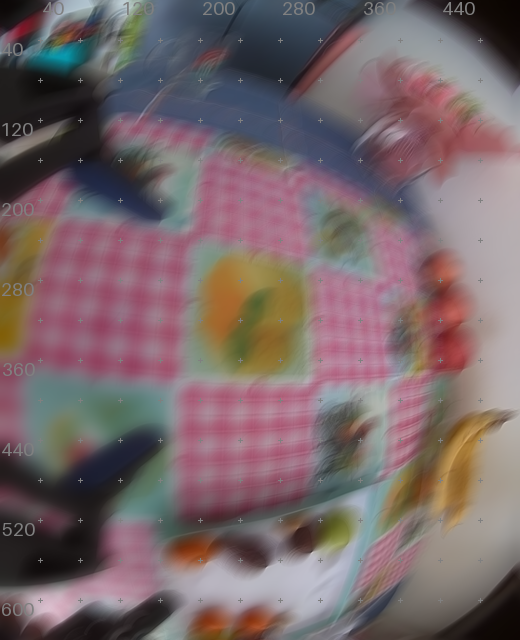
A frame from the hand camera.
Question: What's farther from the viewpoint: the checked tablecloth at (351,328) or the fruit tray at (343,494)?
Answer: the checked tablecloth

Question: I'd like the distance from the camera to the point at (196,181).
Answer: about 8.5 inches

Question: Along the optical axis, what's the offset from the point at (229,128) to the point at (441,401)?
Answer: about 2.3 inches

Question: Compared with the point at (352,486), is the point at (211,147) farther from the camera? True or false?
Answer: true

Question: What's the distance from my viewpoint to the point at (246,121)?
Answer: about 10.7 inches

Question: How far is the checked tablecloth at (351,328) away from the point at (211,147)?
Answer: about 10.4 inches

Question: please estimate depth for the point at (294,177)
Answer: about 10.7 inches

